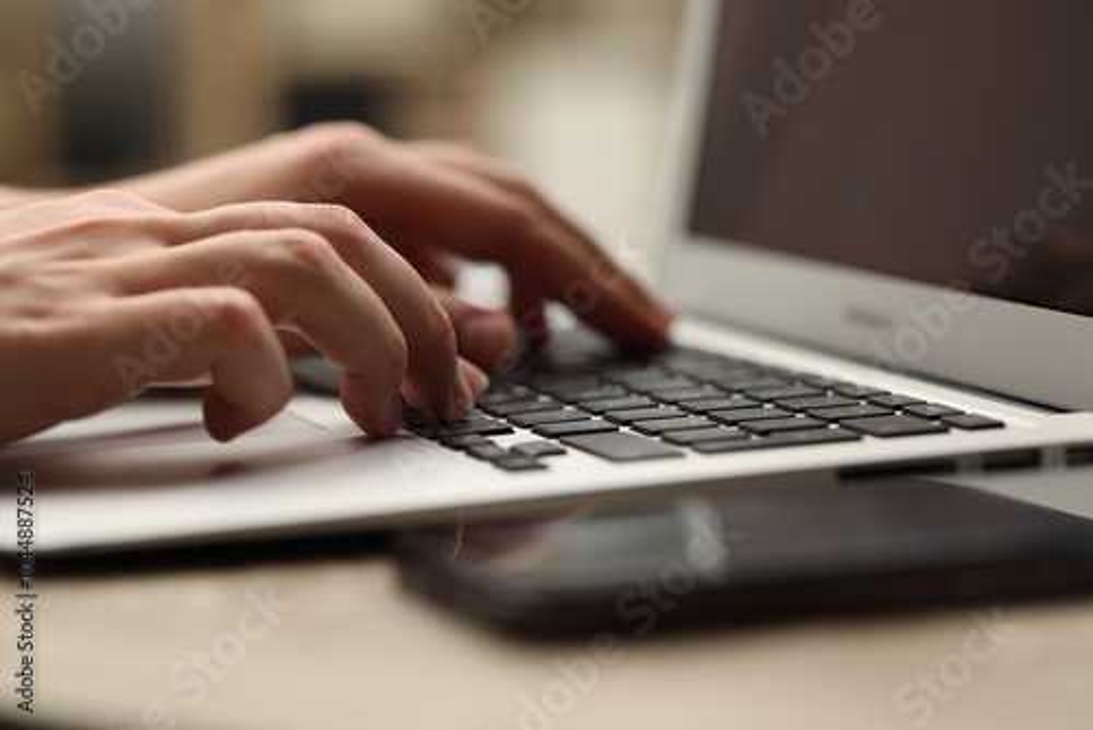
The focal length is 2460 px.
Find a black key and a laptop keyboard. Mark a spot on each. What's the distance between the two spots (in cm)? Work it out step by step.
Black key: pixel (779, 440), depth ≈ 49.5 cm
Laptop keyboard: pixel (678, 411), depth ≈ 53.1 cm
Offset in the image plane ≈ 1.9 cm
Depth offset = 53.1 − 49.5 = 3.6 cm
Straight-line distance = √(offset in the image plane² + depth offset²) = √(1.9² + 3.6²) = 4.1 cm
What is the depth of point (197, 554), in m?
0.432
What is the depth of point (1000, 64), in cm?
57.8
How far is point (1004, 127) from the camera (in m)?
0.576
